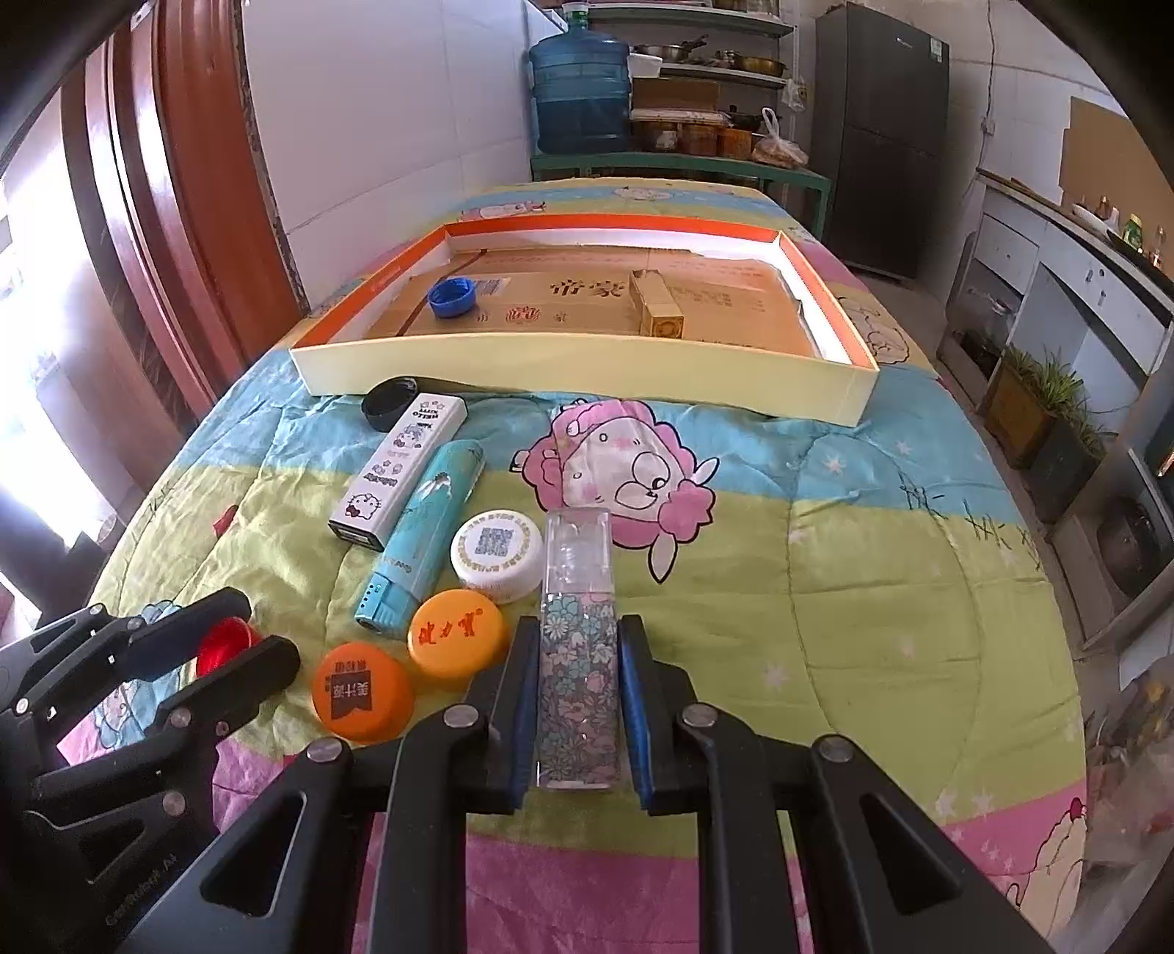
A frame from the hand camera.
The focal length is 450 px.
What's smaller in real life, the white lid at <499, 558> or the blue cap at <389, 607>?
The blue cap.

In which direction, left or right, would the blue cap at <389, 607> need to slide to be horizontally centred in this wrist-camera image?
Right.

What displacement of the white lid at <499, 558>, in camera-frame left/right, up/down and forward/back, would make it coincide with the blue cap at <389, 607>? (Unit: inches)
1.3 inches to the left, 0.6 inches down and 0.3 inches back.

